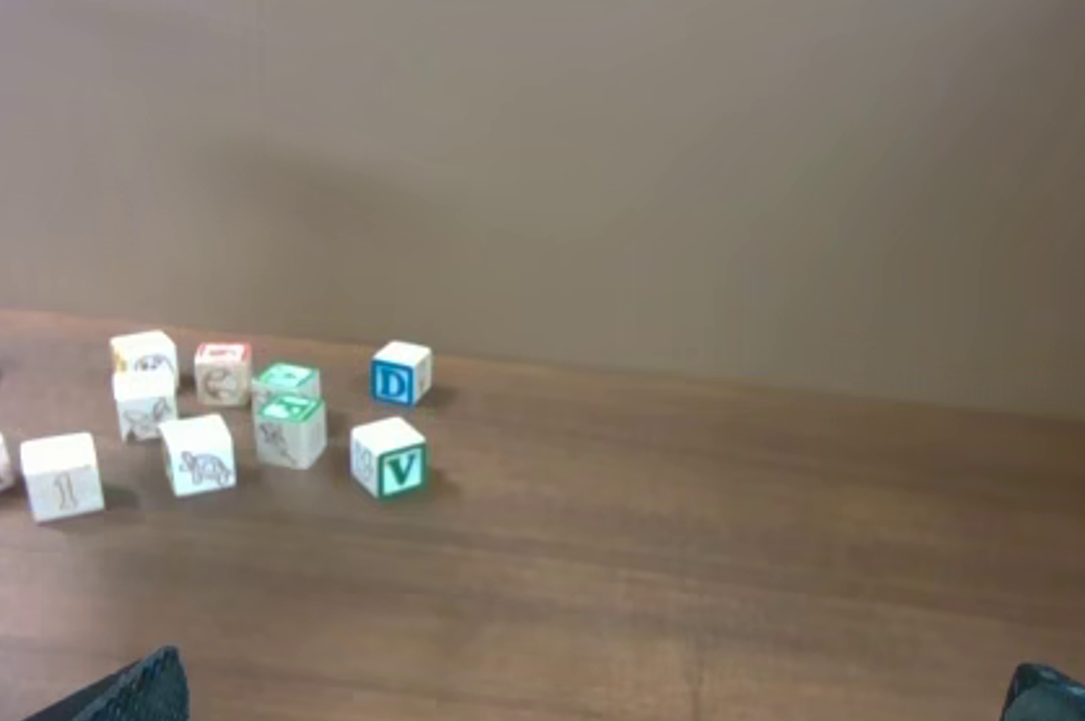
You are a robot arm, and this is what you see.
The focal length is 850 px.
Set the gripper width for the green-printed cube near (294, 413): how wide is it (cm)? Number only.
3.7
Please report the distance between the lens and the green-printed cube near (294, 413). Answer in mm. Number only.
455
